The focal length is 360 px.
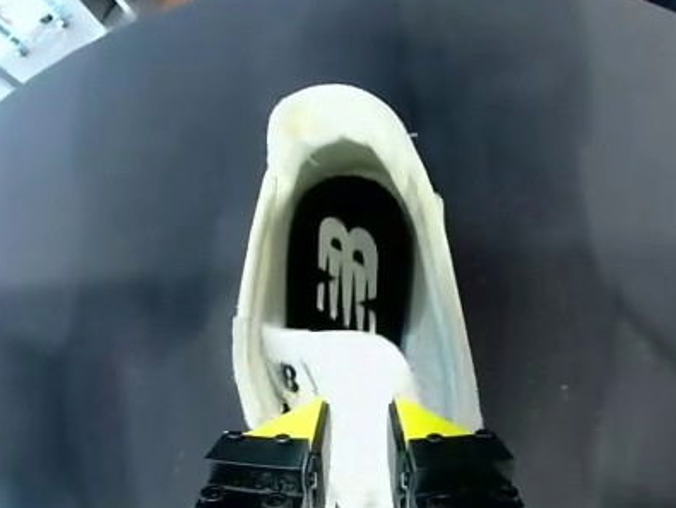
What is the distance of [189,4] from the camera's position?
0.295 meters

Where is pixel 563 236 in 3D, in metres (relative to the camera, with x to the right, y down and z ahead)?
(0.144, -0.012, 0.200)

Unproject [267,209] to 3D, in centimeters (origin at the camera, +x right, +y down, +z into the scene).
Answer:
(-2.7, -1.7, 13.8)

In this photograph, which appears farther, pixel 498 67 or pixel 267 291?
pixel 498 67

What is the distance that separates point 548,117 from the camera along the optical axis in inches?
8.54

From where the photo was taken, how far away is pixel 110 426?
0.217 m

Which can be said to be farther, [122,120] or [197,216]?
[122,120]

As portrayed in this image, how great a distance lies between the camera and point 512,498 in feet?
0.196

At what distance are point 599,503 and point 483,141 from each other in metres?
0.272

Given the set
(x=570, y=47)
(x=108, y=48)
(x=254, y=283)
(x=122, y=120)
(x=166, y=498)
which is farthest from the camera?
(x=108, y=48)

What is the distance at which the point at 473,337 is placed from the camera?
0.197 meters

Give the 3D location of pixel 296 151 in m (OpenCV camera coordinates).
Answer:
(-0.015, -0.037, 0.128)

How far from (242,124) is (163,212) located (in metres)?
0.087

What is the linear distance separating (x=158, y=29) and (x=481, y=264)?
38.0 cm

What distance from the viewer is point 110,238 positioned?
0.814ft

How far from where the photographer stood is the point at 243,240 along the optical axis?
23.0 centimetres

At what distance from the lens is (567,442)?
0.173 metres

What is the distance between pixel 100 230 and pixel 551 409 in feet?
1.162

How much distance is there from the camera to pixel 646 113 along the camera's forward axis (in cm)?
20.5

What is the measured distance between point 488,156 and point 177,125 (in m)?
0.236

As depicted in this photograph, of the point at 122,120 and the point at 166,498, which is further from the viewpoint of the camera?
the point at 122,120

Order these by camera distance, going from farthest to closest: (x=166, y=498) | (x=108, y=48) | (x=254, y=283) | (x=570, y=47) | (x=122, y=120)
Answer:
(x=108, y=48) > (x=122, y=120) > (x=570, y=47) > (x=166, y=498) > (x=254, y=283)

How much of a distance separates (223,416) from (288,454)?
0.151 m
